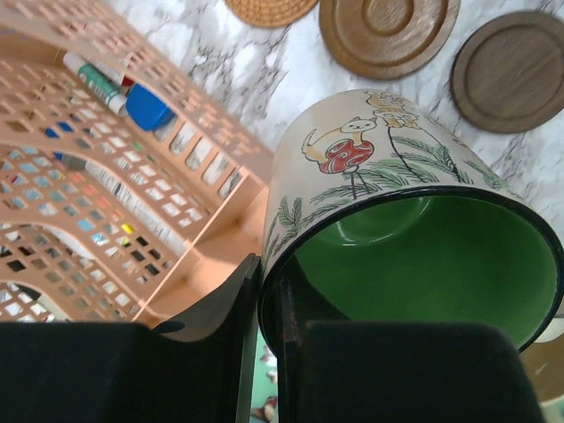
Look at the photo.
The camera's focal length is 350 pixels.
- farther from camera: the surface at (156,214) or the surface at (157,34)?
- The surface at (157,34)
- Can you estimate how far the surface at (157,34) is from the surface at (554,82)? [centimetres]
- 35.2 centimetres
- Who's closer to the camera, the surface at (475,144) or the surface at (440,281)?
- The surface at (440,281)
- depth of the surface at (434,317)
[centimetres]
- 15.3 centimetres
